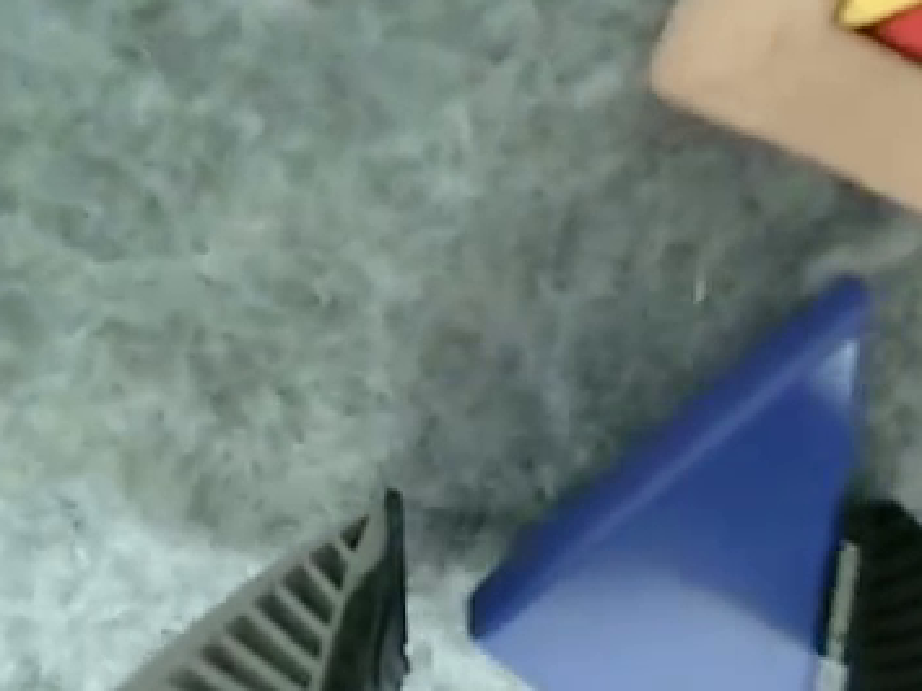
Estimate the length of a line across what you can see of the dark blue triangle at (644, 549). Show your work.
Actual span ~ 2.9 cm
Endpoints: (532, 532), (830, 578)
Span in pixels = sqrt((830 - 532)**2 + (578 - 532)**2) = 302 px
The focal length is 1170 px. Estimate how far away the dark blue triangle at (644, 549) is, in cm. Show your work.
Depth = focal length * actual span / span in pixels = 1170 * 2.9 / 302 = 11.2 cm
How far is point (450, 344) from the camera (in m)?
0.108
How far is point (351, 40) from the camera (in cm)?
9.6
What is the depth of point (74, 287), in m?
0.106
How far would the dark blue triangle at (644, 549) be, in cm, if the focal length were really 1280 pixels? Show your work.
Depth = focal length * actual span / span in pixels = 1280 * 2.9 / 302 = 12.3 cm
